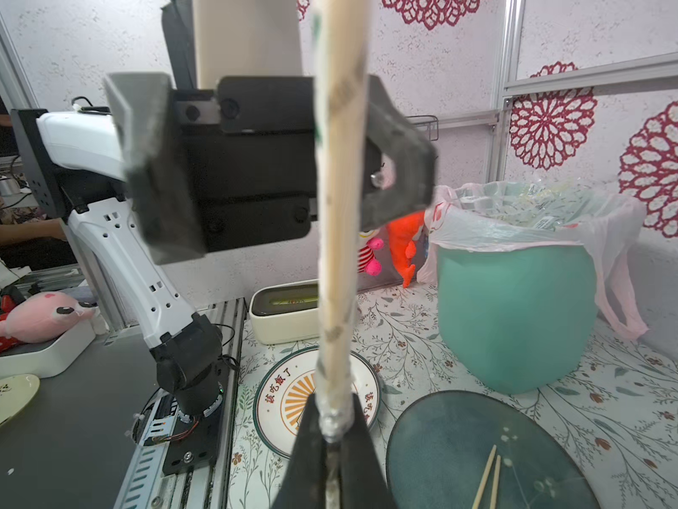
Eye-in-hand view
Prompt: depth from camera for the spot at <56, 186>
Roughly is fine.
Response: ~33 cm

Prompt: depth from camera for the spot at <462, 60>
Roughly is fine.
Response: ~69 cm

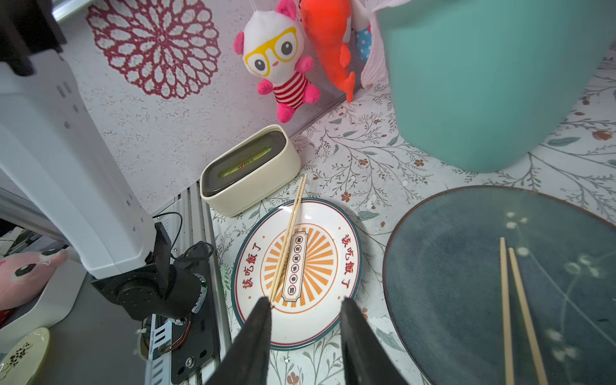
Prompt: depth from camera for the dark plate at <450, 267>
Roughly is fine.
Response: ~24 cm

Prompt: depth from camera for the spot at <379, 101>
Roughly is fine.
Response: ~48 cm

